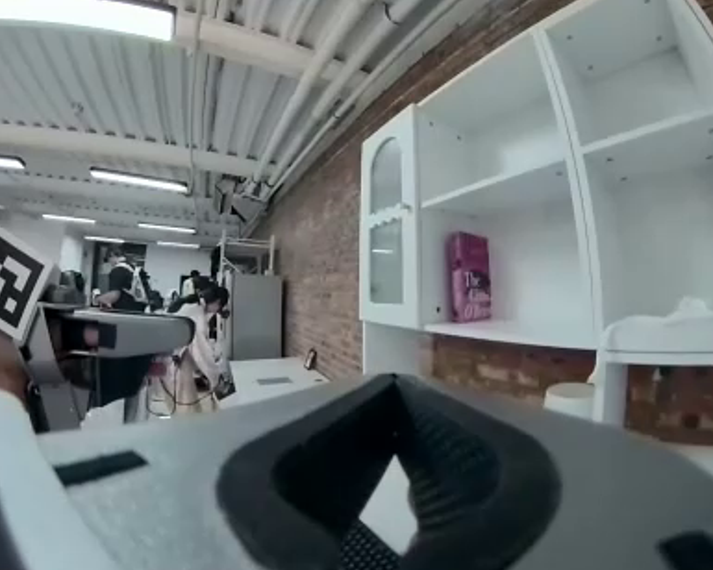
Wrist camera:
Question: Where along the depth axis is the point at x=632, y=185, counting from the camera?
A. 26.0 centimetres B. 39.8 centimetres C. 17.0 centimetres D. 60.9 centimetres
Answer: B

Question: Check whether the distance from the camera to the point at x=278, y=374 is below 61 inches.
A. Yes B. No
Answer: B

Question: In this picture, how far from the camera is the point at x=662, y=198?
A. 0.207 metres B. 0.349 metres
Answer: B

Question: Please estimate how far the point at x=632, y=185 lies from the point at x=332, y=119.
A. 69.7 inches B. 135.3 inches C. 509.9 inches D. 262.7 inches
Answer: A

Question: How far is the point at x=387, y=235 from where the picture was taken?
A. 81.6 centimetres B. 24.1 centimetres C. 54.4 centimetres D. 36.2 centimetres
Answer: A

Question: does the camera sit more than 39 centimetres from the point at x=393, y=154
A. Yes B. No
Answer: A

